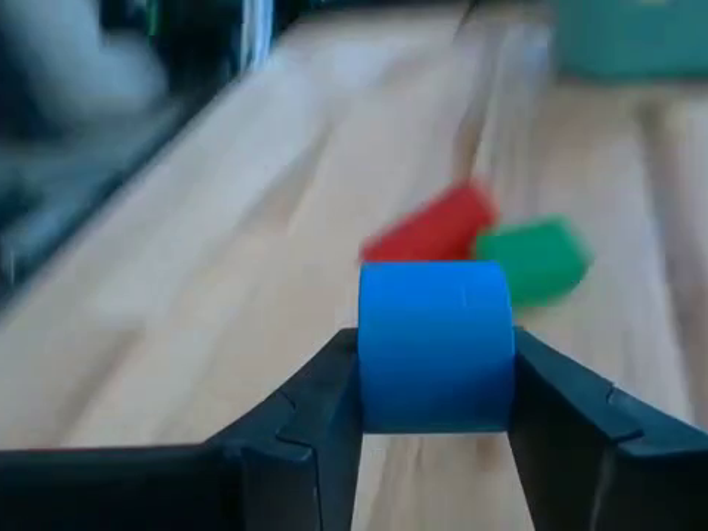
Seen from the camera, the surface at <170, 185> lies at a depth of 325 millimeters.
The distance between the lens and the surface at <362, 286> is 100 millimeters.
From the viewpoint of this photo, the blue block at <435, 347> is 90 millimeters away.
In the real scene, the surface at <170, 185> and the blue block at <435, 347> are separated by 280 millimeters, point to point.
From where the picture was taken, the surface at <596, 68> is about 302 millimeters away.
In terms of distance to the camera, between the surface at <455, 214> and the surface at <19, 270> the larger belongs to the surface at <19, 270>.
From the lens, the surface at <369, 53> is about 428 millimeters away.
Going straight from the surface at <362, 286> to the surface at <317, 61> covers 388 millimeters.
